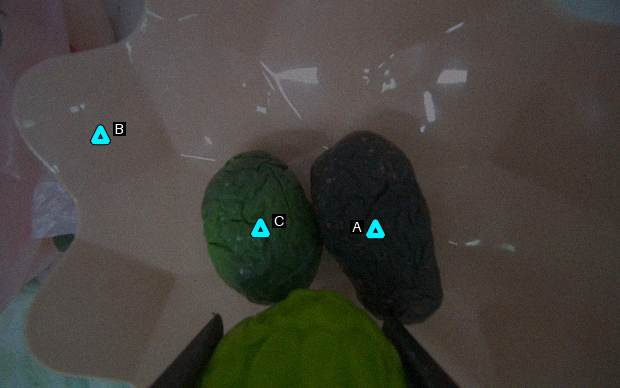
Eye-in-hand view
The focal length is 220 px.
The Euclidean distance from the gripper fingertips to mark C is 45mm.
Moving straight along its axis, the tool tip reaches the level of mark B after 51mm.
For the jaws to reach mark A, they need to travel 29mm right, 42mm up and 9mm forward.
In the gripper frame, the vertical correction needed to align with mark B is 68mm up.
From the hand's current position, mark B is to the left.
